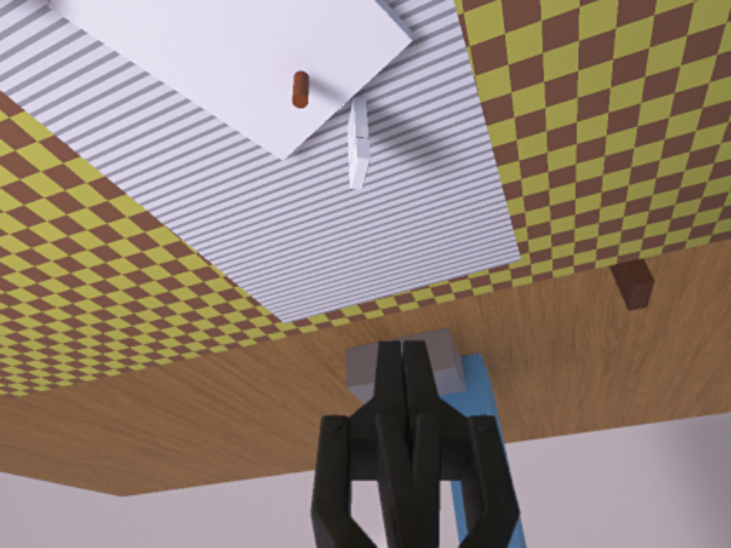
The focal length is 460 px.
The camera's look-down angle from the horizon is 35 degrees.
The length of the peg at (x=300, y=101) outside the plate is 1 inch.
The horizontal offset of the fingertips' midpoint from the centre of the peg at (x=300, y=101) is 2 inches.
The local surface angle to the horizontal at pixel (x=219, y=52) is 0 degrees.
